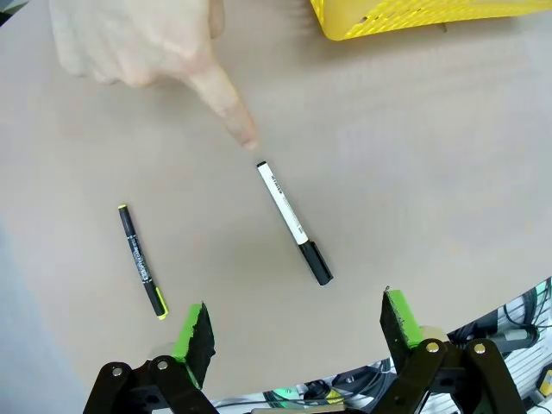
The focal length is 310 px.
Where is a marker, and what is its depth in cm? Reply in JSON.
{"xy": [307, 246], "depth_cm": 30.4}
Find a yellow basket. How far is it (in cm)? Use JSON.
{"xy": [346, 19], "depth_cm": 19.8}
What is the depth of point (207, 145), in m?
0.295
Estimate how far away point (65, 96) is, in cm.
28.4
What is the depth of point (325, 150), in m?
0.294
